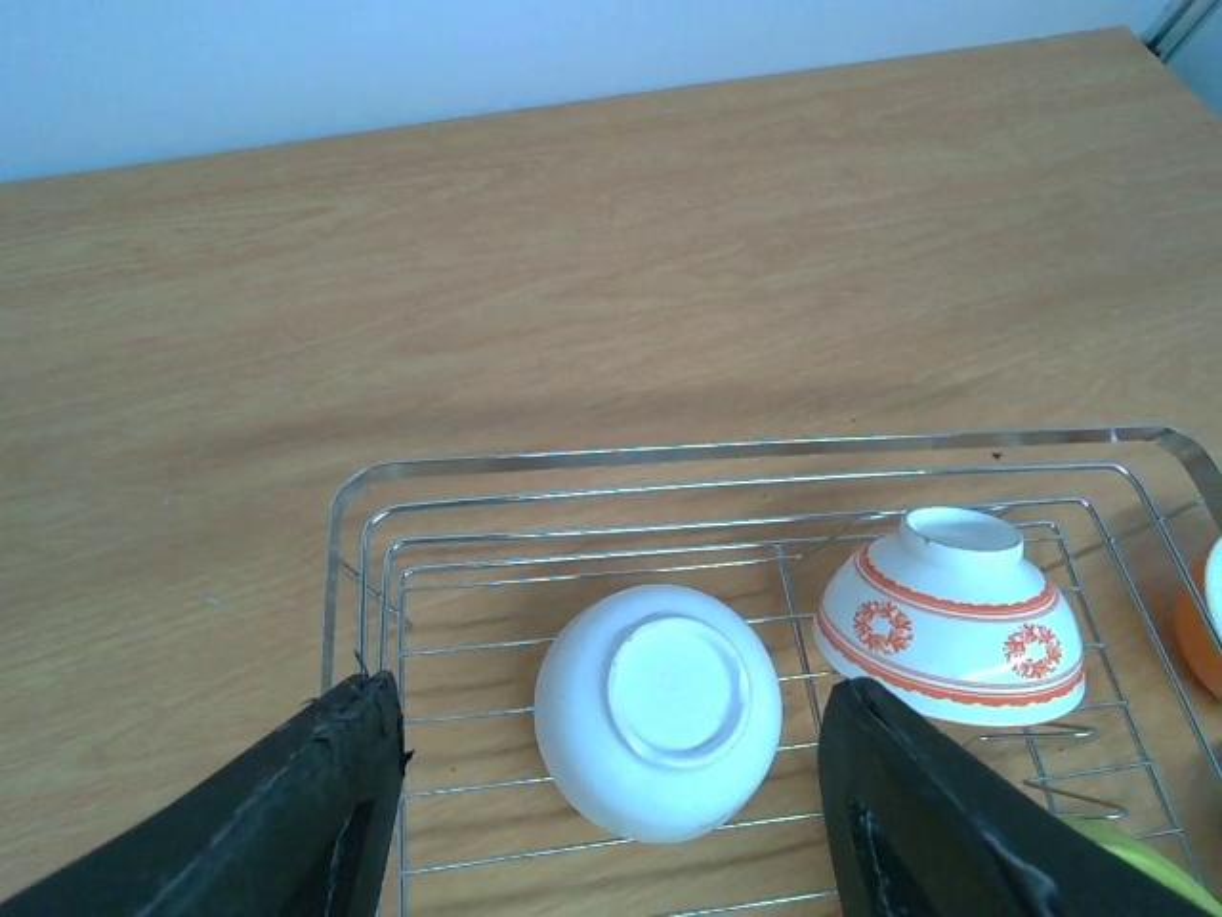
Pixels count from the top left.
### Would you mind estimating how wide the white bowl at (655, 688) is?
Looks like 4.0 inches.

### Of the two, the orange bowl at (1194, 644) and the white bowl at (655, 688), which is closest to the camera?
Closer: the white bowl

